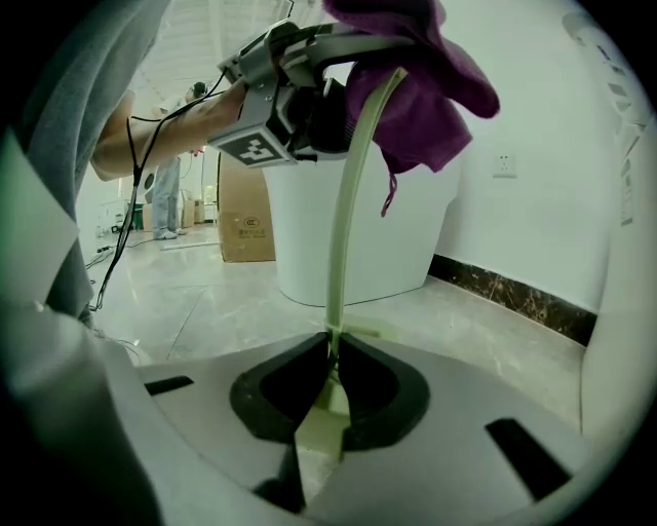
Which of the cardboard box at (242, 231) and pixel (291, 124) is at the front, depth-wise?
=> pixel (291, 124)
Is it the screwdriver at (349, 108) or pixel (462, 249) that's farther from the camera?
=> no screwdriver visible
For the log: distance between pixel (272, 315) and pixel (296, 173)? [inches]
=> 11.2in
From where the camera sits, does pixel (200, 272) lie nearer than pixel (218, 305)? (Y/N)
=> N
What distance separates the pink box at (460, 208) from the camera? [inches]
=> no pink box visible
